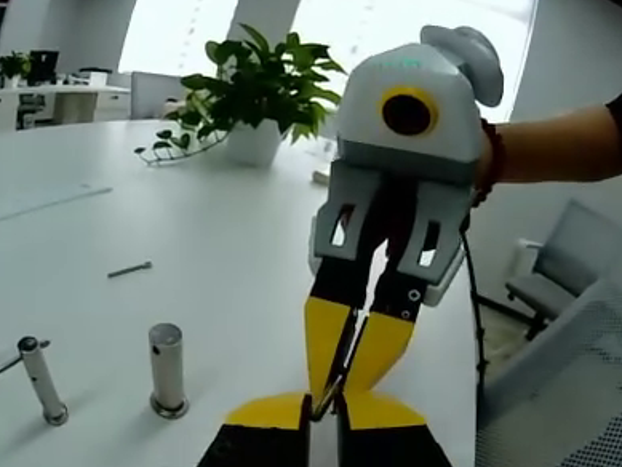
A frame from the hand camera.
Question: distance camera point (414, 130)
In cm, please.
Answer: ~14.7 cm

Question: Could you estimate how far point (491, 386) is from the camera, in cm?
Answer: ~27.9 cm

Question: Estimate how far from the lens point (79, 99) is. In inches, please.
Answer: ~104.0 in

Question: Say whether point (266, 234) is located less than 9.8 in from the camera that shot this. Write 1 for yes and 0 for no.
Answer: 0

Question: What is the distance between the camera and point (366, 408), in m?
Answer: ~0.094 m

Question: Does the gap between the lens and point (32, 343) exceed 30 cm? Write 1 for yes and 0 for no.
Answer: 0

